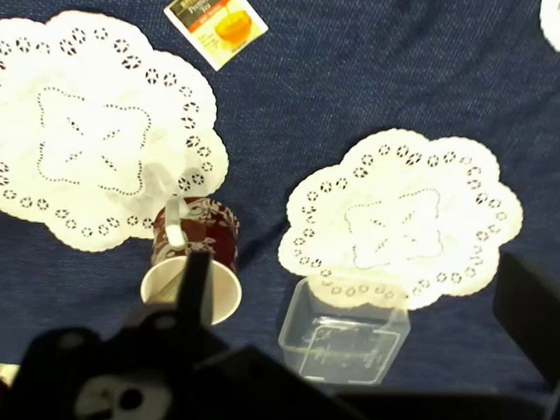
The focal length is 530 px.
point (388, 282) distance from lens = 0.607 meters
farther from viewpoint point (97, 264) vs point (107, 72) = Point (97, 264)
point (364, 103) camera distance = 0.472 meters
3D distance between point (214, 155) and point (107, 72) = 0.119 meters
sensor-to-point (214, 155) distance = 0.491 meters
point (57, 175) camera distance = 0.490 meters
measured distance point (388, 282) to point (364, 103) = 0.227 meters
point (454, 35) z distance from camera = 0.442 meters
